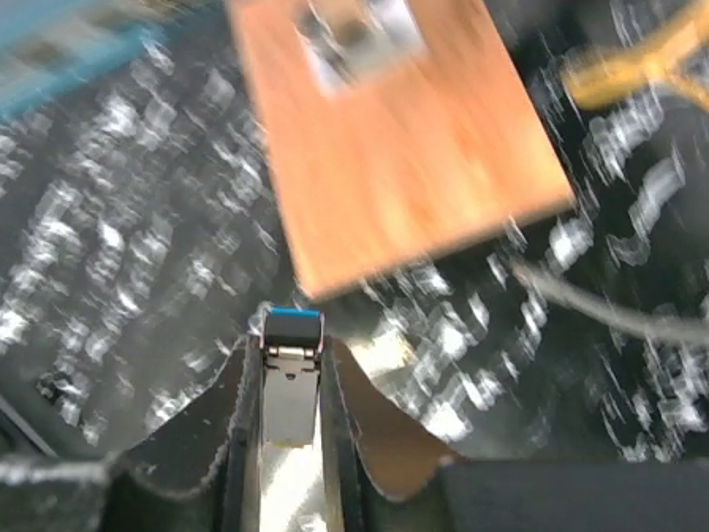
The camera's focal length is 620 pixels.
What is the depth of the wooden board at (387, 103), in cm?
53.2
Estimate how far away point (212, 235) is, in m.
0.597
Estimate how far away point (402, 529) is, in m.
0.046
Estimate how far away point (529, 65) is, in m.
0.508
